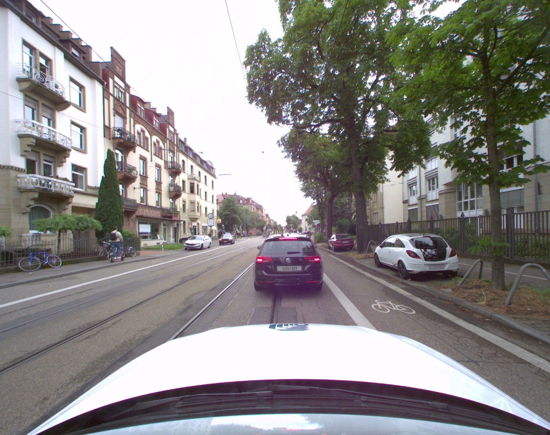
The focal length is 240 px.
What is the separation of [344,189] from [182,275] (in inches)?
764

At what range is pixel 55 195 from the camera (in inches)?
694

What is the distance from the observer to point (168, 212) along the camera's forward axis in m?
36.4

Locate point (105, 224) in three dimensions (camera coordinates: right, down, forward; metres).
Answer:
(-11.33, 0.54, 16.84)

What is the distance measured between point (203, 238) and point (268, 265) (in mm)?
22185

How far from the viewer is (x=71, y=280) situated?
29.7 ft

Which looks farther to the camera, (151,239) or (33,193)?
(151,239)

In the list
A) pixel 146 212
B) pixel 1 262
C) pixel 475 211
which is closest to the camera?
pixel 1 262

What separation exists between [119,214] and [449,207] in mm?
26936

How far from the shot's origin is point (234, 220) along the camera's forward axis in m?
78.7

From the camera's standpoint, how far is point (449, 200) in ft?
70.1

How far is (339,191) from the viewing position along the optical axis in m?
26.9

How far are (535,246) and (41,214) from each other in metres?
28.0

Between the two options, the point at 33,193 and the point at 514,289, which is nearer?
the point at 514,289

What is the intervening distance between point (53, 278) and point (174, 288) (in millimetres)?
6205

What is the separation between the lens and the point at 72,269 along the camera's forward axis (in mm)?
11400

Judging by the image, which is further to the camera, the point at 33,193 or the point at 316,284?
the point at 33,193

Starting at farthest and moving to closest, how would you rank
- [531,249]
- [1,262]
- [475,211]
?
[475,211] > [1,262] > [531,249]

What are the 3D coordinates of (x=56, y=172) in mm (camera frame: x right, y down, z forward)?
(-16147, -3223, 19004)

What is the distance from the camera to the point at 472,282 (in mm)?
5753

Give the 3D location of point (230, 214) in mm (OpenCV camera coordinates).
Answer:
(-13649, -691, 77200)

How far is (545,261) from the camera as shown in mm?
7855

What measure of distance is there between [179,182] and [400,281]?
129ft
